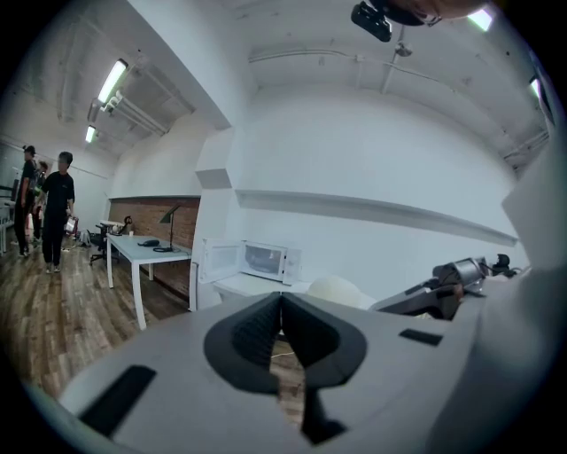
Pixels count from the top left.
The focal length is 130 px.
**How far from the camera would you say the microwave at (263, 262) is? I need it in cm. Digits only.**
97

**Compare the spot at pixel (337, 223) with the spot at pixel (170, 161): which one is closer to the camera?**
spot at pixel (337, 223)

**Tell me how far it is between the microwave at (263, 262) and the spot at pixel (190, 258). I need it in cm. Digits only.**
96

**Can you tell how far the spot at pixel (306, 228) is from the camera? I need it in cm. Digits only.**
122

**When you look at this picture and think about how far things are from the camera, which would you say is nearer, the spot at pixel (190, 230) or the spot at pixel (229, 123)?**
spot at pixel (229, 123)

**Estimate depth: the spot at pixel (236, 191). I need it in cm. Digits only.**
127

